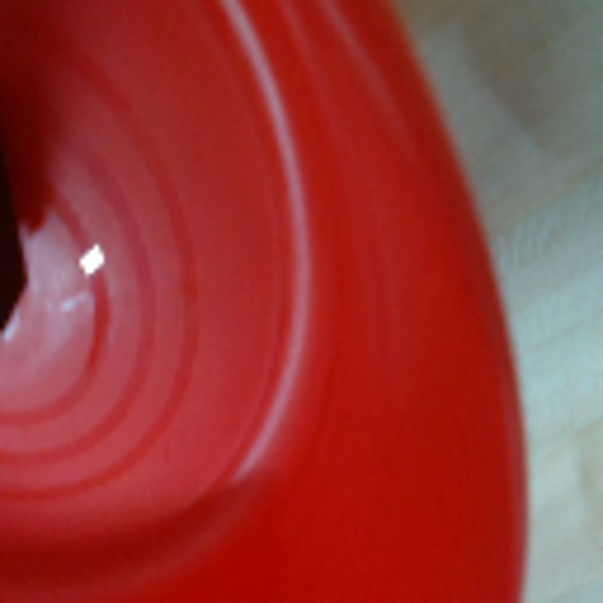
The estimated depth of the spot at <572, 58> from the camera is 8 cm.
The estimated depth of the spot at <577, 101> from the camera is 8 cm.
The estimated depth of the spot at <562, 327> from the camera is 10 cm.
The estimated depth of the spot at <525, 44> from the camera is 8 cm.
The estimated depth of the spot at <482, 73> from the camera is 8 cm.
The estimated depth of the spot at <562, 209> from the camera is 9 cm.
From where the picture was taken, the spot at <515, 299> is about 10 cm away.
